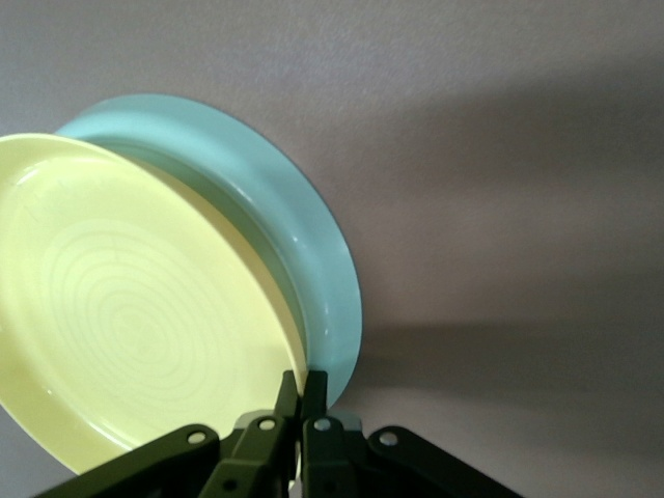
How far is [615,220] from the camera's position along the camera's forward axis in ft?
0.424

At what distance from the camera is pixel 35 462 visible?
305 millimetres

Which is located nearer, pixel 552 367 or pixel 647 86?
pixel 647 86

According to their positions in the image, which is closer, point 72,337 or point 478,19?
point 478,19

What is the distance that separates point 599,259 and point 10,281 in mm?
258

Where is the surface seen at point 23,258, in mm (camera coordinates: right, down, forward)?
(-148, 4, 189)

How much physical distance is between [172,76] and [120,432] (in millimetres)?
184

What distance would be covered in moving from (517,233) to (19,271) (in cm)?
22.4

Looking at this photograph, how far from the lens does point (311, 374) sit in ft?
0.501

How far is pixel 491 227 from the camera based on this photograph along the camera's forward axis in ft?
0.466

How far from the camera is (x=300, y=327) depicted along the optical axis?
15.7 centimetres

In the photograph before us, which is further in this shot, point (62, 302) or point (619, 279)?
point (62, 302)

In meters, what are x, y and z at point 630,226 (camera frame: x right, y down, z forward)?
(0.096, -0.008, 0.129)

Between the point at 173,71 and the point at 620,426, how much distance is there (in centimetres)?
22.3

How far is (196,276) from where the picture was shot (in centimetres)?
16.2

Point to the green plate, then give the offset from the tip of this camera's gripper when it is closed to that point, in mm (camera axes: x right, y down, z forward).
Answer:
(285, 233), offset (-8, -66, -7)

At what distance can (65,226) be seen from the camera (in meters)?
0.174

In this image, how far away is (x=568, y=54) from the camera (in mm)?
118
